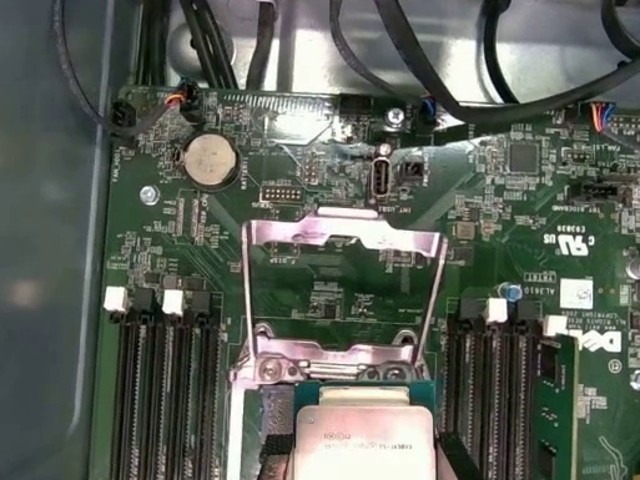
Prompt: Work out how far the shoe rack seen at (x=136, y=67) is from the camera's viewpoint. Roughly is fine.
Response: Not in the image

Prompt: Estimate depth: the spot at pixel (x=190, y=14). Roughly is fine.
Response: 210 millimetres

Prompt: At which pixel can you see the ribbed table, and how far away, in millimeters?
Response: Not in this picture

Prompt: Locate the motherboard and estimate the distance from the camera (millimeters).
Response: (x=527, y=221), 193 millimetres

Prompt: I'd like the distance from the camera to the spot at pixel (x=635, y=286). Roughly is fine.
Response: 190 millimetres

